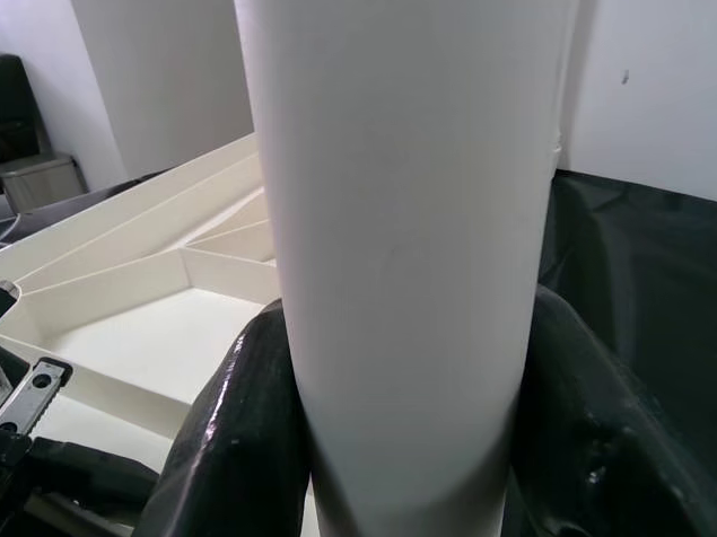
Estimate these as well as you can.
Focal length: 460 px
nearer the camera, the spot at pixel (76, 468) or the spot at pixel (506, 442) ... the spot at pixel (506, 442)
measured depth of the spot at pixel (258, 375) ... 2.4 inches
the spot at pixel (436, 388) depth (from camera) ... 2.3 inches
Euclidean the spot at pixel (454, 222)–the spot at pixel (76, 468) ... 7.9 inches
